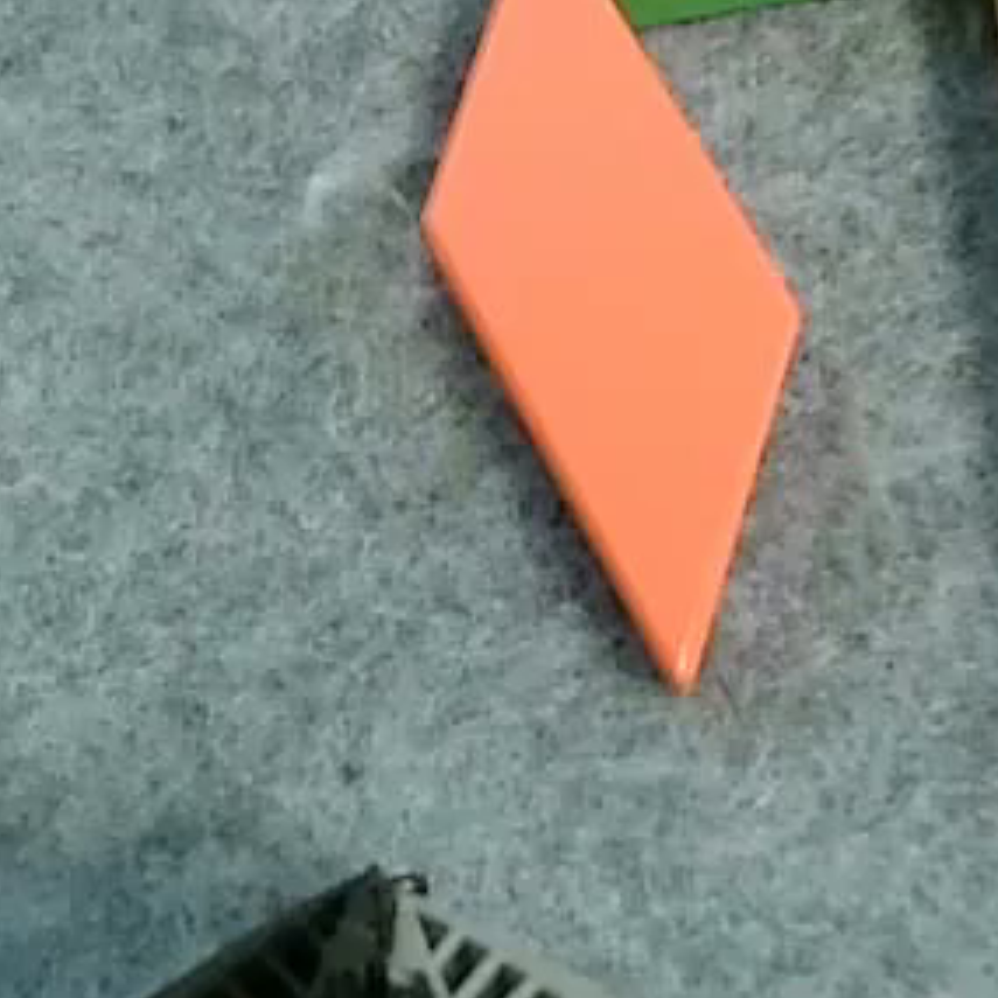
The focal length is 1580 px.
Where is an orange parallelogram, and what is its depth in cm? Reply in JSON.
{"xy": [614, 337], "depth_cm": 13.6}
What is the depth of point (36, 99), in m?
0.159
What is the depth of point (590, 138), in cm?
13.9
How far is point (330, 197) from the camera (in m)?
0.152
